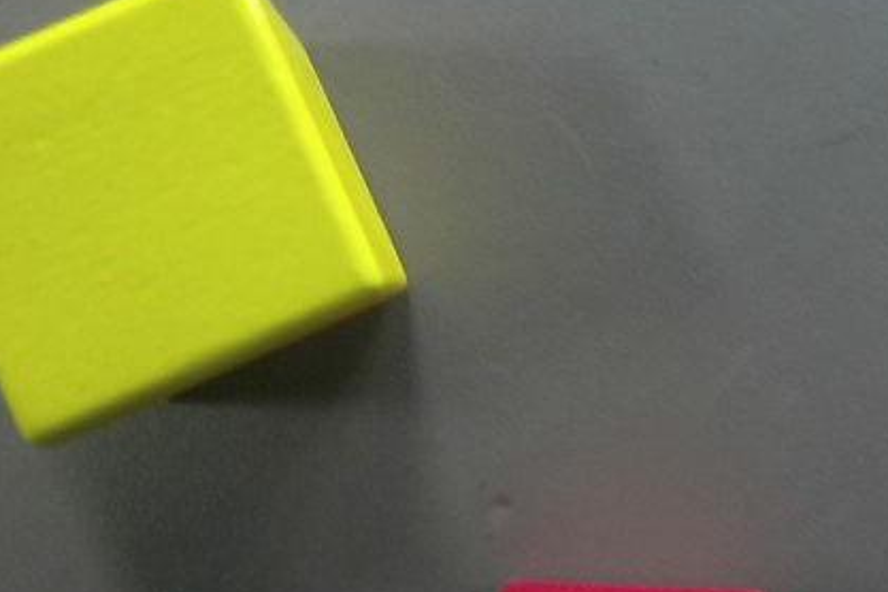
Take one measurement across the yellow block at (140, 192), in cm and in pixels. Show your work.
Physical span ~ 4.9 cm
Edges: (65, 22), (219, 369)
Span in the image = sqrt((219 - 65)**2 + (369 - 22)**2) = 380 px
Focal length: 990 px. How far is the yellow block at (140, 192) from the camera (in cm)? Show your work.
Depth = focal length * physical span / span in the image = 990 * 4.9 / 380 = 12.8 cm
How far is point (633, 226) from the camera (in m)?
0.18
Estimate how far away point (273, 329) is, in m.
0.13
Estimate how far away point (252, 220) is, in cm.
12.7
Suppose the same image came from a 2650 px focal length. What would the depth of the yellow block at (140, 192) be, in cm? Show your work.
Depth = focal length * physical span / span in the image = 2650 * 4.9 / 380 = 34.2 cm
